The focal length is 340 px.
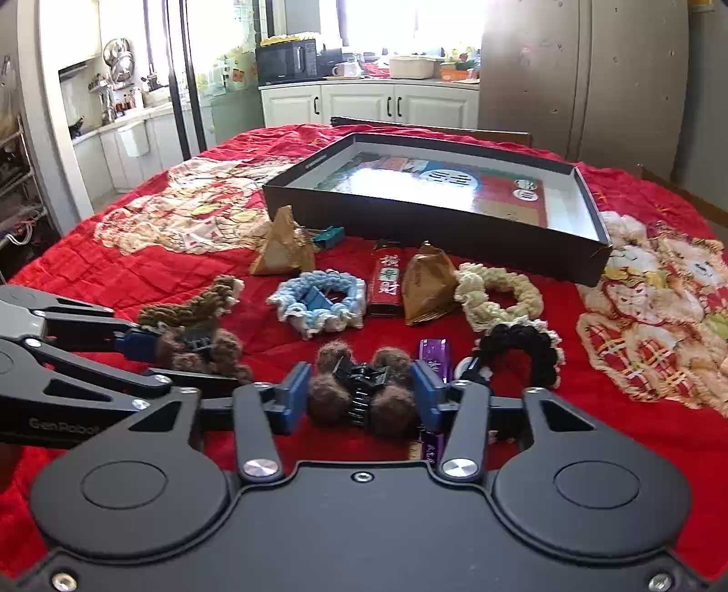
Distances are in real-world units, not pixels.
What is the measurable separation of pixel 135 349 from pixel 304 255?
142 mm

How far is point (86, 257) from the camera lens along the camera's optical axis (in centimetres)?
31.4

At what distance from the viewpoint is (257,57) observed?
1729 mm

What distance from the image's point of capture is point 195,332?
0.177 m

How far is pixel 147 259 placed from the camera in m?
0.297

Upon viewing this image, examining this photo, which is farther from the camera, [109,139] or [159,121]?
[109,139]

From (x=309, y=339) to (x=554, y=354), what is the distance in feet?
0.473

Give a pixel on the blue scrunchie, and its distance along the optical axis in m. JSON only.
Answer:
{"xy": [318, 303], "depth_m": 0.222}

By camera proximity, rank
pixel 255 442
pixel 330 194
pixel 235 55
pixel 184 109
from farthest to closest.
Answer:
pixel 235 55 > pixel 184 109 > pixel 330 194 > pixel 255 442

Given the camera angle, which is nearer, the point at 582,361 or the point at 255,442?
the point at 255,442

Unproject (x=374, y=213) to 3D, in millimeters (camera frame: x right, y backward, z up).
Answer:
(11, -283, 62)

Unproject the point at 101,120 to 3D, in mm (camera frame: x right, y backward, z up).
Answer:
(-2970, -2649, 1900)

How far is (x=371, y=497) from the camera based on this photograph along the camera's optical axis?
1.95 inches

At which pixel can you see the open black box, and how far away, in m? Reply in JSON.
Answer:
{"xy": [455, 227], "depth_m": 0.258}

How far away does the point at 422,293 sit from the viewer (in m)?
0.215

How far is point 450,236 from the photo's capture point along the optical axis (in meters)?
0.265

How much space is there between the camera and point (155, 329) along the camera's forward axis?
0.565 ft

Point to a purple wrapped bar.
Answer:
(433,360)

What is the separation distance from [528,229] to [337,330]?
158 millimetres

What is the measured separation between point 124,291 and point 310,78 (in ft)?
6.276
